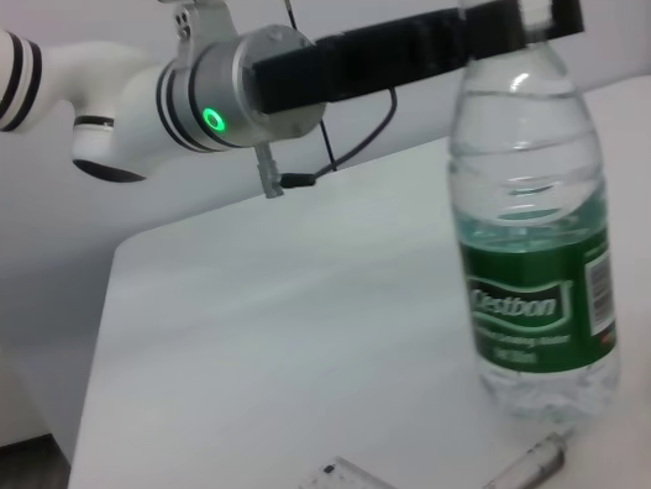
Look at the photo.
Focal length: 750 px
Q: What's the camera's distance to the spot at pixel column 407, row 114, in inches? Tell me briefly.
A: 30.7 inches, roughly.
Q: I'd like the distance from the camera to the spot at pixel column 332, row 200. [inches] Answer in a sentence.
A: That's 28.3 inches.
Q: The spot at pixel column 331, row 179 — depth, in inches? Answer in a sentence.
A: The depth is 30.1 inches.
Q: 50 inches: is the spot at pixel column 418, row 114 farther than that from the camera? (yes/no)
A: no
